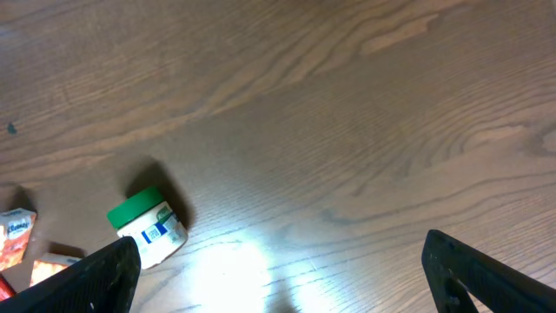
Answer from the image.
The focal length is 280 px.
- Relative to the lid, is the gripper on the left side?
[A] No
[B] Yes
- A
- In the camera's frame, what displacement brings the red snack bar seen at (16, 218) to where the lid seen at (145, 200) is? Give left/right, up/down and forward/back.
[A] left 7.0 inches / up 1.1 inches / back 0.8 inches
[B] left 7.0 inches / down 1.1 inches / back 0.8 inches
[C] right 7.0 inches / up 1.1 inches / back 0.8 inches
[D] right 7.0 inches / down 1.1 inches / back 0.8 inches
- C
